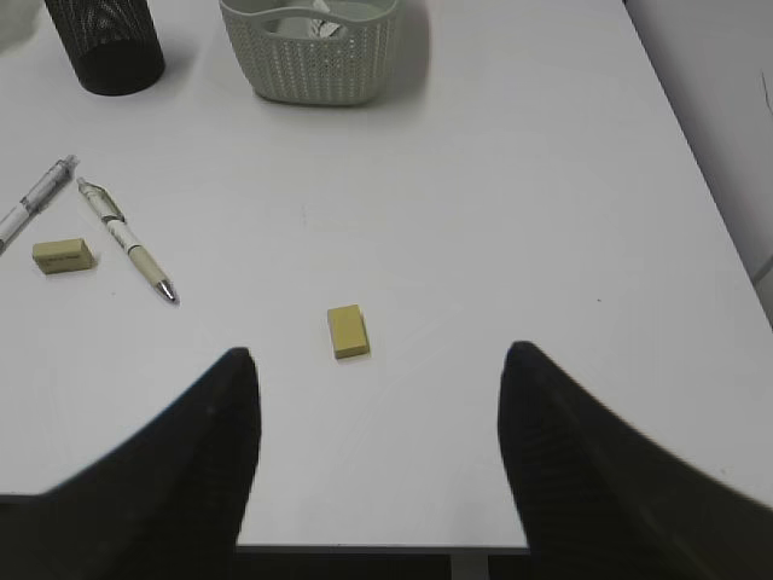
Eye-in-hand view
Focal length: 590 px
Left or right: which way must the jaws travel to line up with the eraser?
Left
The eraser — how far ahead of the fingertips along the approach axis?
Approximately 228 mm
